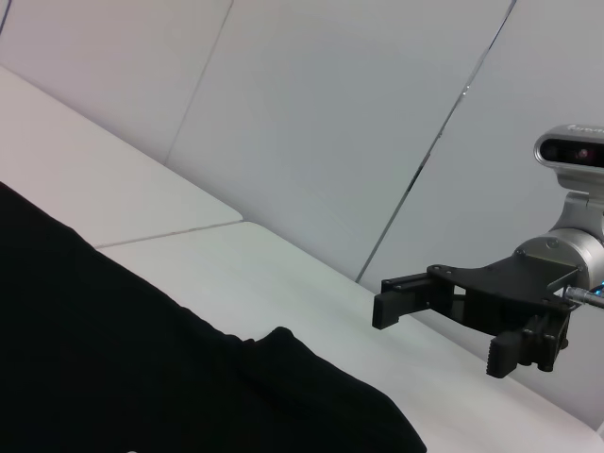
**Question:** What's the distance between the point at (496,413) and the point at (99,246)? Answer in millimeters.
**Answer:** The distance is about 473mm.

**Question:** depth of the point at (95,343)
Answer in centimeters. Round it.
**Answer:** Close to 42cm.

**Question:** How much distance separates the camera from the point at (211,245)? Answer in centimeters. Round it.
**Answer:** It's 72cm away.

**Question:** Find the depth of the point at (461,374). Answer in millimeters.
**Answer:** 720mm or so.

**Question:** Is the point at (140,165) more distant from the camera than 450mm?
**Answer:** Yes

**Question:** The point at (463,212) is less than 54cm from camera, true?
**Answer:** No

